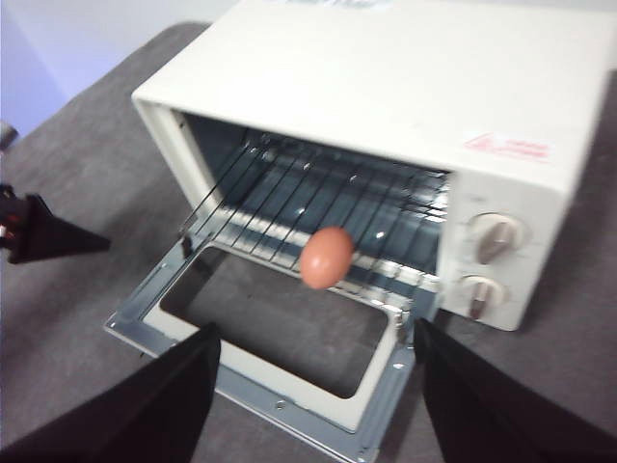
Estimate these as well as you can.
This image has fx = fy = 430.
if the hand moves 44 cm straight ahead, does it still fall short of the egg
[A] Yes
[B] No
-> [B]
